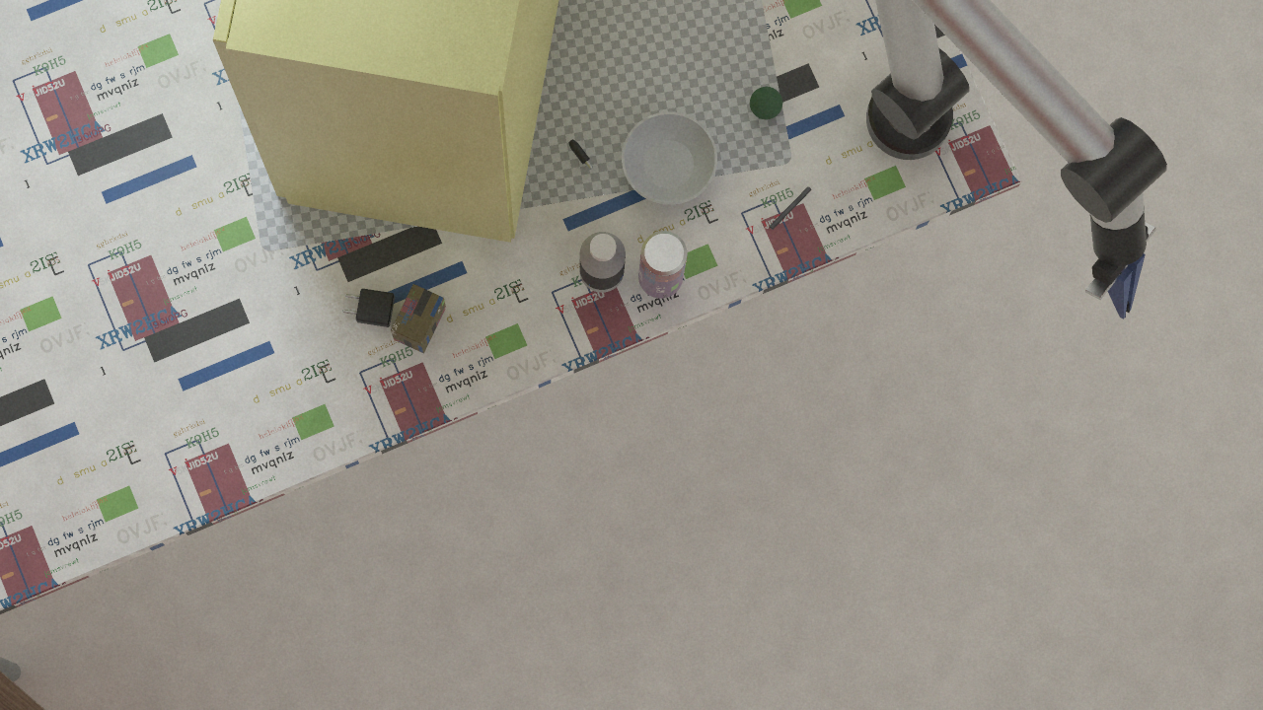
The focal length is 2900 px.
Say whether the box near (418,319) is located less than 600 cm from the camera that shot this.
yes

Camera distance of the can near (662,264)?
about 332 cm

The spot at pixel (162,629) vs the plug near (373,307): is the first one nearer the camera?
no

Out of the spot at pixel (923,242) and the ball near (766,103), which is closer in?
the ball near (766,103)

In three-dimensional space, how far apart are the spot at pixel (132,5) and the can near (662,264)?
about 74 cm

